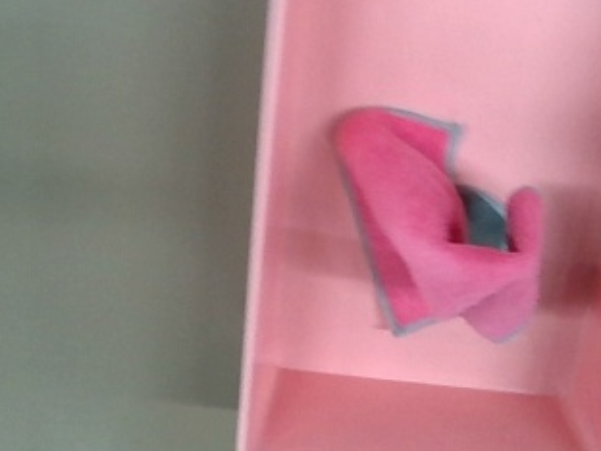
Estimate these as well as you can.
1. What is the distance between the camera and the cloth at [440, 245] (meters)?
0.479 m.
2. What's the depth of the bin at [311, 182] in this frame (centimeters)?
49.8 cm.
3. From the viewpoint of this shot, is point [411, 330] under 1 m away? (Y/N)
Y.
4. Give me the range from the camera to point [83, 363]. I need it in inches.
21.9 in.
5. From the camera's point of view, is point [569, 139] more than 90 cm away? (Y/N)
N.
